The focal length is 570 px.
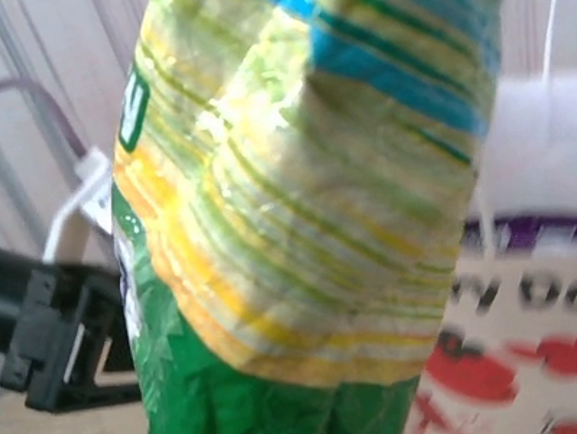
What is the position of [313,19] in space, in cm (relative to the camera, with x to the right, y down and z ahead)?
(0.2, -2.0, 5.9)

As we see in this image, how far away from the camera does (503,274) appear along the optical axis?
24.3 cm

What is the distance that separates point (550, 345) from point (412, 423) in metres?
0.159

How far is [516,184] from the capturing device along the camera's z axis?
1.405 feet

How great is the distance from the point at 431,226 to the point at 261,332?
24mm

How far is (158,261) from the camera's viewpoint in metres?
0.068

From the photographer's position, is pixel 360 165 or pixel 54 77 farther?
pixel 54 77

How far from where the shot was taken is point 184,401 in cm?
6.3

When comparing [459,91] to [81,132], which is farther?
[81,132]

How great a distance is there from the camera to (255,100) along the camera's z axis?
63 millimetres

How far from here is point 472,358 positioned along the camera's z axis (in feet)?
0.938

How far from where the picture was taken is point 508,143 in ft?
1.368

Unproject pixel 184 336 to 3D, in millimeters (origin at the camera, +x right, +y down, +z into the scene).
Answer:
(-12, 13, 63)

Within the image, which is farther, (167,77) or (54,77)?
(54,77)

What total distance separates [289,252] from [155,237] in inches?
0.74

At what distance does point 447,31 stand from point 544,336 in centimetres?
22.7

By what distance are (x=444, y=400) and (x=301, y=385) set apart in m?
0.289

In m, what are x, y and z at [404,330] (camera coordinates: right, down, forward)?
(0.014, 0.014, 0.071)

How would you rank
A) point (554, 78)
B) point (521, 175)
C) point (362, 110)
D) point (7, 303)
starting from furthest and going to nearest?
point (521, 175), point (554, 78), point (7, 303), point (362, 110)

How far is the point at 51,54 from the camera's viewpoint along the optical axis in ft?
2.065

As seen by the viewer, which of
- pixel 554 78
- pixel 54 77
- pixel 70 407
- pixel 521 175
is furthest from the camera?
pixel 54 77

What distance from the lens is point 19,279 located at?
0.950 ft

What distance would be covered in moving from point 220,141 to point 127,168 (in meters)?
0.018
